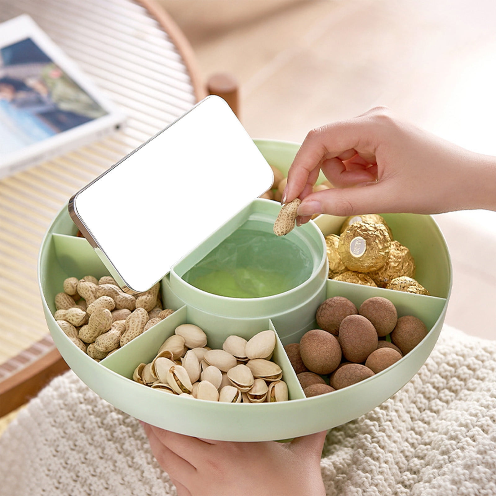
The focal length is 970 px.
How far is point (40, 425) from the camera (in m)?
0.734
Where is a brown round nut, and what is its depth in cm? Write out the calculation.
Pixel: (357, 338)
Edge pixels: (355, 315), (359, 362)
Size in the image = sqrt((359 - 355)**2 + (362 - 315)**2) = 47 px
Actual size ~ 3.1 cm
Distance = focal length * actual size / size in the image = 970 * 3.1 / 47 = 64.0 cm
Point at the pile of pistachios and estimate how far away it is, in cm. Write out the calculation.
Pixel: (215, 368)
Edge pixels: (140, 364), (281, 373)
Size in the image = sqrt((281 - 140)**2 + (373 - 364)**2) = 141 px
Actual size ~ 9.0 cm
Distance = focal length * actual size / size in the image = 970 * 9.0 / 141 = 61.9 cm
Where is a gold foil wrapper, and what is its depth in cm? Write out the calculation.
Pixel: (366, 219)
Edge pixels: (344, 220), (387, 223)
Size in the image = sqrt((387 - 344)**2 + (223 - 220)**2) = 43 px
Actual size ~ 3.1 cm
Distance = focal length * actual size / size in the image = 970 * 3.1 / 43 = 69.9 cm
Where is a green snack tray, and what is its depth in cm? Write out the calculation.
Pixel: (225, 324)
Edge pixels: (56, 342), (443, 315)
Size in the image = sqrt((443 - 56)**2 + (342 - 315)**2) = 388 px
Actual size ~ 25.0 cm
Distance = focal length * actual size / size in the image = 970 * 25.0 / 388 = 62.5 cm
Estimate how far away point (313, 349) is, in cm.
62.4
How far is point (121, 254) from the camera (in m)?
0.623
